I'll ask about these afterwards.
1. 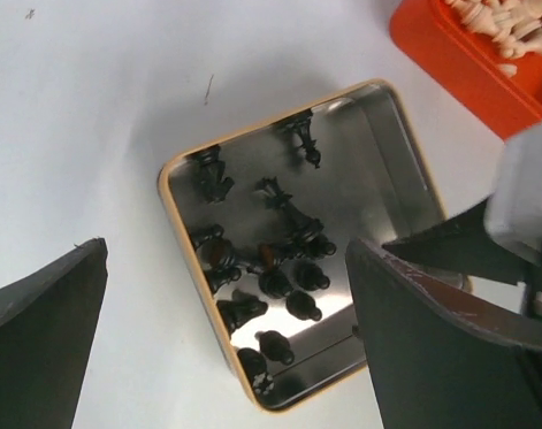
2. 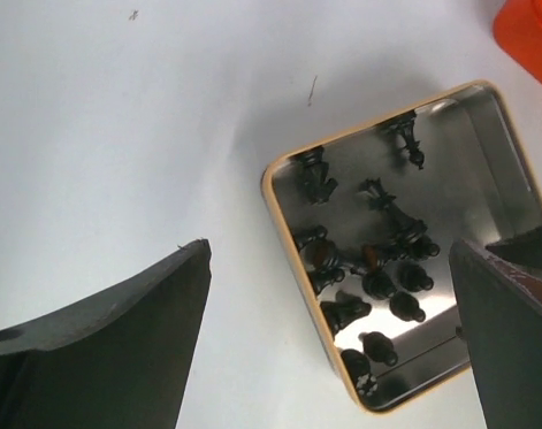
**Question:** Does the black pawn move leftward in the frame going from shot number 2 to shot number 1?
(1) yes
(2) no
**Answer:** 1

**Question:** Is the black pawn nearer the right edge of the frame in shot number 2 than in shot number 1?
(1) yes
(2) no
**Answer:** 1

